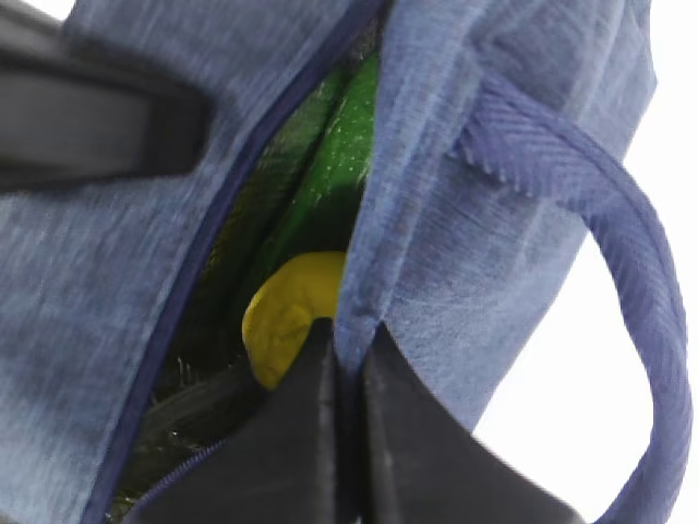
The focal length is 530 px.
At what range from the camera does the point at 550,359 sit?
267 millimetres

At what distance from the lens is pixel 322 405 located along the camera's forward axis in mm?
82

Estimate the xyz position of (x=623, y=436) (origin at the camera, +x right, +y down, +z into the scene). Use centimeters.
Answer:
(12.5, 8.9, 24.8)

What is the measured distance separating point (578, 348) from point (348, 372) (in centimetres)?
19.9

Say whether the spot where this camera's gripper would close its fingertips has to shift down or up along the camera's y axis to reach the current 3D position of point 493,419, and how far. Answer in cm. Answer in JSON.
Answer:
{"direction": "down", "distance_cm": 6.6}

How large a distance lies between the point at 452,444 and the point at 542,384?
0.711ft

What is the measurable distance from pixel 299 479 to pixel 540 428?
0.768 feet

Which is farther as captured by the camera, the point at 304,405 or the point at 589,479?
the point at 589,479

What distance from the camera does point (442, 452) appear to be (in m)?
0.070

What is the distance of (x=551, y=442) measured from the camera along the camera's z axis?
0.262 metres

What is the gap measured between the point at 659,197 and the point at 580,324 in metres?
0.071

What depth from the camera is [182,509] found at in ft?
0.189

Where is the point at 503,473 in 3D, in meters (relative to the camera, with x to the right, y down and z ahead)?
(0.018, 0.028, 0.065)

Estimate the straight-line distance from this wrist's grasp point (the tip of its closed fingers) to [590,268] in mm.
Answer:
185

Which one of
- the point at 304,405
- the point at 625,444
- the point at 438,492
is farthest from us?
the point at 625,444

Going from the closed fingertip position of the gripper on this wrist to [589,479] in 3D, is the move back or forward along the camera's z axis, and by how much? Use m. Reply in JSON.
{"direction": "forward", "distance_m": 0.131}

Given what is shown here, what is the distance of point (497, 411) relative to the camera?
27.6 cm

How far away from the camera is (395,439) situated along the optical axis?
0.074m

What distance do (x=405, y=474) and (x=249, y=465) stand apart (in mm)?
19

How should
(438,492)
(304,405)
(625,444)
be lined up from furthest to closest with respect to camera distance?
(625,444) → (304,405) → (438,492)

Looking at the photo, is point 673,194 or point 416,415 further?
point 673,194

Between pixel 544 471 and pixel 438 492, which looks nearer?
pixel 438 492

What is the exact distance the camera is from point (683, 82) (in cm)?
25.9

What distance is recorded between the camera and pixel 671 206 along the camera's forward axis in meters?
0.252

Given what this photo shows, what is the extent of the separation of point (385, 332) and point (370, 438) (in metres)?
0.035

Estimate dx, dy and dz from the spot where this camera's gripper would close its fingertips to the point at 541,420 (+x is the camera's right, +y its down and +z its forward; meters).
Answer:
(0.095, 0.063, 0.145)

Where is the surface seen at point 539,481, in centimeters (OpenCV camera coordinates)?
(9.1, 11.6, 26.2)
